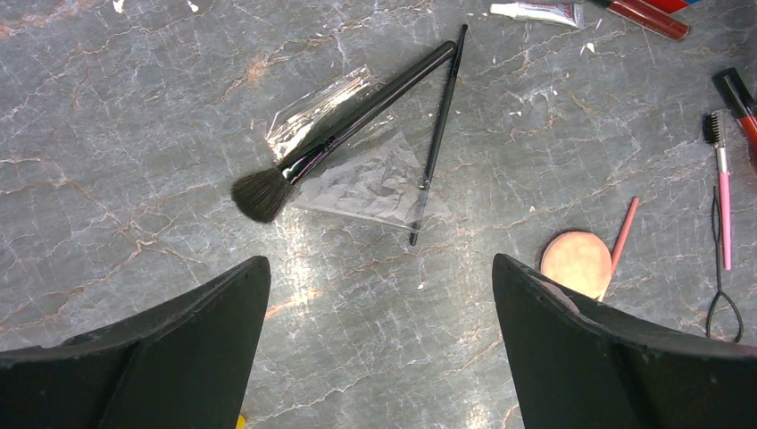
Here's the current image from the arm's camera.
If the dark red lip tube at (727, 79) were reflected across the gripper in the camera view, which side of the gripper would it end up on, left or right? Answer in JSON. -> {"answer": "left"}
Would the dark red lip tube have to shift right in the image to move horizontally toward the big black brush at (261, 191)? Answer in JSON. -> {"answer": "no"}
After the big black brush at (261, 191) and the thin brush at (713, 133) trade places, the thin brush at (713, 133) ends up on which side of where it started in the image, right or left? Answer in JSON. -> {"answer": "left"}
If this image is rotated 90 degrees counterclockwise, would the thin brush at (713, 133) end up above or below the gripper? Answer in JSON. -> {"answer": "above"}
